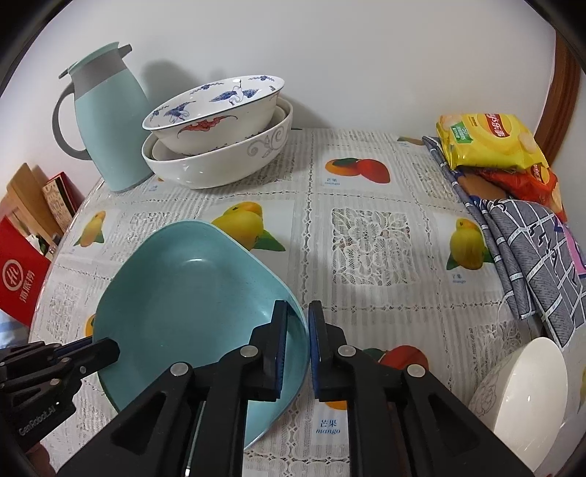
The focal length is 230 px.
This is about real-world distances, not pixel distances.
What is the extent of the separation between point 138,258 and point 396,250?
0.708ft

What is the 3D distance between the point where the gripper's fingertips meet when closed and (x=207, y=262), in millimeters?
76

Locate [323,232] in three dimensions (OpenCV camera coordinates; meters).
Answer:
(0.024, -0.017, 0.207)

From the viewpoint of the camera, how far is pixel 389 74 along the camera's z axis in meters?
0.26

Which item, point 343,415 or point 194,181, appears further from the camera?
point 194,181

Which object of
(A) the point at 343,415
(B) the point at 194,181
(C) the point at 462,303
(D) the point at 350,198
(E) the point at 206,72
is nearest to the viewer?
(A) the point at 343,415

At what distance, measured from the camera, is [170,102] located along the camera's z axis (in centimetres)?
23.3

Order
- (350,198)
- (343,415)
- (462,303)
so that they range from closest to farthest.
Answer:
(343,415), (462,303), (350,198)

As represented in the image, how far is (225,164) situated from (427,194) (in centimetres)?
23.3

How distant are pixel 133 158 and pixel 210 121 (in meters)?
0.19

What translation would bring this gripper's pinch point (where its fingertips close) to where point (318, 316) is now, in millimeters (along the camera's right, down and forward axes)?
(9, -5, -25)

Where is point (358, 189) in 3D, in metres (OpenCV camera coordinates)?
(0.069, -0.069, 0.241)

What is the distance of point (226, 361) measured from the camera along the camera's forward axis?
68 mm

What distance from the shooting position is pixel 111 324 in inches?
4.67

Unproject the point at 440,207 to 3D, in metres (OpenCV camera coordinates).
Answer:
(0.167, -0.050, 0.223)

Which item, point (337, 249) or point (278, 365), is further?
point (337, 249)

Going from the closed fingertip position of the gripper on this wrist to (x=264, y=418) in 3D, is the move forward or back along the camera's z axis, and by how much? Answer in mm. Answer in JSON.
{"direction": "back", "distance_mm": 29}

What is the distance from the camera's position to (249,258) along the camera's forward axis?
13.7cm

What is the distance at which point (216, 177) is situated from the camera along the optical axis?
0.21 meters

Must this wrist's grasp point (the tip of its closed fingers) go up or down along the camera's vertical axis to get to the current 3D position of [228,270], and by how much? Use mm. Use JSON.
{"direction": "up", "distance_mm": 23}

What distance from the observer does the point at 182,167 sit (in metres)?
0.18

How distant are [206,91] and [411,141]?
34.1cm

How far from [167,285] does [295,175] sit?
0.18 meters

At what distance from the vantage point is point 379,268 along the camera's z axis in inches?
7.34

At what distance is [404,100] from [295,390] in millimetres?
415

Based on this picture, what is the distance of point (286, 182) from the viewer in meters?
0.25

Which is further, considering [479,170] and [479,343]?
[479,170]
